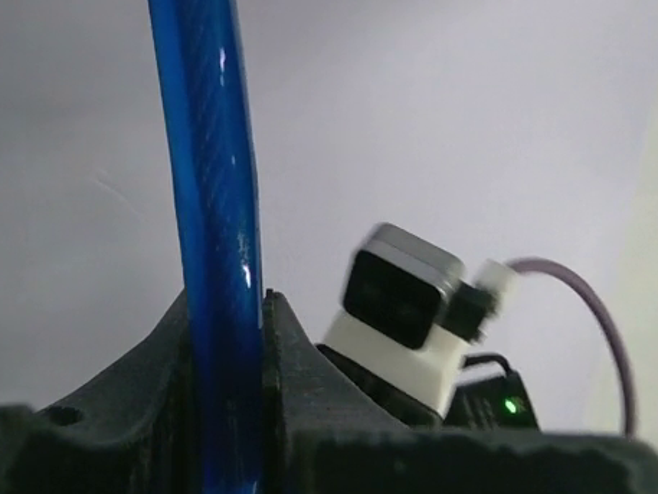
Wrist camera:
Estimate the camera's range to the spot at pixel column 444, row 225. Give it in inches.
approximately 32.1 inches
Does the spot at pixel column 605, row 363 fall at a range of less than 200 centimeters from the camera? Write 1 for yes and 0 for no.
1
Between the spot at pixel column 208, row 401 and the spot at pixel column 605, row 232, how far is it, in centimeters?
approximately 88.1 centimeters
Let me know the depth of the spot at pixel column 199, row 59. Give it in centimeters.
approximately 8.1 centimeters
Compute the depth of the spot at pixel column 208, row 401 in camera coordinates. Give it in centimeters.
approximately 10.0 centimeters
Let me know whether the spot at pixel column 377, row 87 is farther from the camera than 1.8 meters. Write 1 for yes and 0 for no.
0
